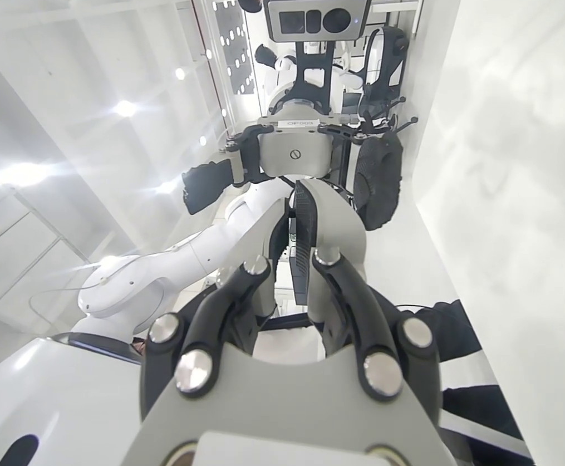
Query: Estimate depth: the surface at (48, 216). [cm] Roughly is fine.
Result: About 343 centimeters.
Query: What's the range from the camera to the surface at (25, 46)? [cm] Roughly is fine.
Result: About 257 centimeters.
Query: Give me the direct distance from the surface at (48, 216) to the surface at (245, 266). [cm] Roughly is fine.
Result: About 457 centimeters.
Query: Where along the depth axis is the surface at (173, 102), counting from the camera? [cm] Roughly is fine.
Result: About 429 centimeters.
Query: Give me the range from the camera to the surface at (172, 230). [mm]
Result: About 4829 millimeters.
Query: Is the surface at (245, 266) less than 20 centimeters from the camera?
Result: Yes.
